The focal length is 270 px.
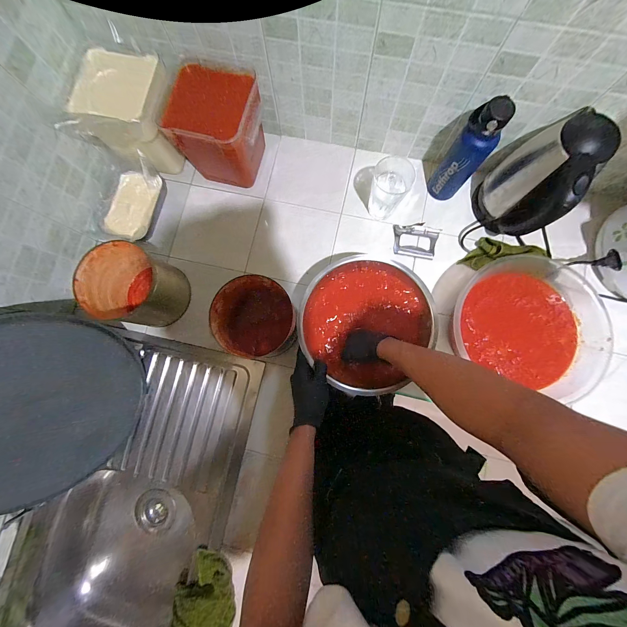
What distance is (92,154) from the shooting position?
610 millimetres

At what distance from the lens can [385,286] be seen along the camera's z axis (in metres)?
0.585

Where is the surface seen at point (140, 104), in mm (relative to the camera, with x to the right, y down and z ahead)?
(-334, -402, 511)

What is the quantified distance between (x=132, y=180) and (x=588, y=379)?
1.089 m

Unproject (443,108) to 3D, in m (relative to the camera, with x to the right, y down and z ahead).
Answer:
(0.262, -0.413, 0.536)

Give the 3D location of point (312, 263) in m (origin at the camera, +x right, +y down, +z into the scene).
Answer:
(-0.001, -0.123, 0.656)

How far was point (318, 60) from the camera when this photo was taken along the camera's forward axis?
0.503m

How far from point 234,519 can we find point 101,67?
99.0 cm

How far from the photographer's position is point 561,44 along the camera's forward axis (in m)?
0.403

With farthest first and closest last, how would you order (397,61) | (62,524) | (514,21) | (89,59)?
(62,524)
(89,59)
(397,61)
(514,21)

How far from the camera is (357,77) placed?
520 mm

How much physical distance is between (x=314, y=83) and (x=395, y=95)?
169 mm

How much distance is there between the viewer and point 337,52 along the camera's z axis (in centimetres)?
48.4

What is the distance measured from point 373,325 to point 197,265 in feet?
1.464

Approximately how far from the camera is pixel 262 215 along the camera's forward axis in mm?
671

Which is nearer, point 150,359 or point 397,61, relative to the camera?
point 397,61

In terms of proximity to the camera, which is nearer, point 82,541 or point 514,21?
point 514,21

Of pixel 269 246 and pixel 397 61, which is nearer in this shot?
pixel 397 61

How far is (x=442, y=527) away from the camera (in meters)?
0.428

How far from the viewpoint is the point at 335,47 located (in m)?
0.477

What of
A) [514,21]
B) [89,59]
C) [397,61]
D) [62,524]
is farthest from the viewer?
[62,524]

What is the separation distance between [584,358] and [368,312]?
433 millimetres

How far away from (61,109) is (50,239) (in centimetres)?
26.3
